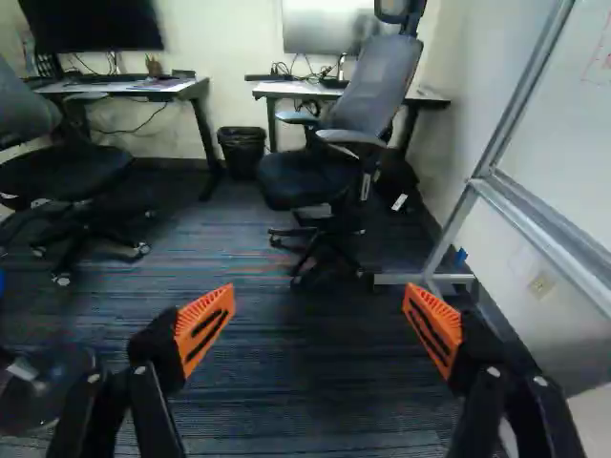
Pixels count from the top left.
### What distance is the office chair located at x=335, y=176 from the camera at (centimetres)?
Around 102 centimetres.

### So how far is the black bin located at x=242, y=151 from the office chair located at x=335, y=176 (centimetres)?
I get 116 centimetres.

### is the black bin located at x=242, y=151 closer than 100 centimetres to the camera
no

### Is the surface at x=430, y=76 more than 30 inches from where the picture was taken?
yes

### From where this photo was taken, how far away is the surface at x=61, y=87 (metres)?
I'd estimate 1.33 metres.

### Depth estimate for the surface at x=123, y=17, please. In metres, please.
Estimated at 1.37 metres.

